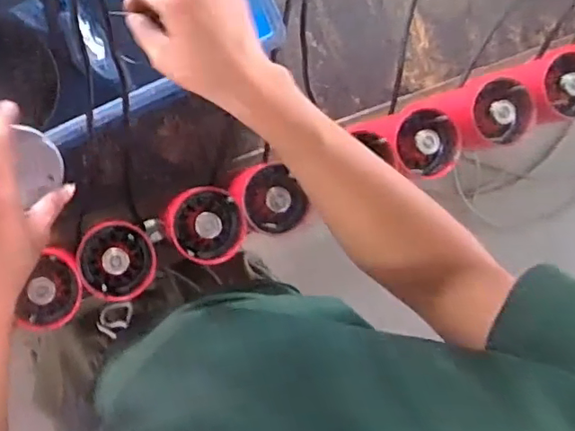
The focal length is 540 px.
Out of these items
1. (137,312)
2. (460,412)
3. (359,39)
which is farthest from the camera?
(359,39)

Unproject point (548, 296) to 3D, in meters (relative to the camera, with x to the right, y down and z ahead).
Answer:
(0.157, 0.050, 0.383)

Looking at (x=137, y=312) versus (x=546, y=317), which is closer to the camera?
(x=546, y=317)

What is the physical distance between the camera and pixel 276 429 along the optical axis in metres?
0.339

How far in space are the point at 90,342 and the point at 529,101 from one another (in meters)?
0.565

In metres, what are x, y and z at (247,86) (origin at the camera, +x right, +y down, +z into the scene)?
(-0.033, -0.101, 0.422)

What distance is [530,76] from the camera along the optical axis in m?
0.697

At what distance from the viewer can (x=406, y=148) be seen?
637 mm

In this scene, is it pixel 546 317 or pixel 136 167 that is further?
pixel 136 167

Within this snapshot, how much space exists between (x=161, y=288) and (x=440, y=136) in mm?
367

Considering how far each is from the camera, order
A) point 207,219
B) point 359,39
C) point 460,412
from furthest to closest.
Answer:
point 359,39 → point 207,219 → point 460,412

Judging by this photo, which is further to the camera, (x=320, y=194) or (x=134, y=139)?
(x=134, y=139)

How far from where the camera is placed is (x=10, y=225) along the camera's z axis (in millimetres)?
398

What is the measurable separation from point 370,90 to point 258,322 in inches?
18.37

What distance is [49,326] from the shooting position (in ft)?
1.626

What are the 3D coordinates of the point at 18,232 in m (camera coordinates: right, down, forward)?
(-0.218, 0.014, 0.406)

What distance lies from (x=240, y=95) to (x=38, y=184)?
0.201m

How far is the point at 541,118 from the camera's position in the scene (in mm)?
690

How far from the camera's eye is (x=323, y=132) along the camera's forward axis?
0.444m

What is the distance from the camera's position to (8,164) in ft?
1.276

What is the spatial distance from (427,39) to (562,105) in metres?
0.210

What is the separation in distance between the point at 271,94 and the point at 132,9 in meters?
0.146

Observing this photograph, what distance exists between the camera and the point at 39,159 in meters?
0.447
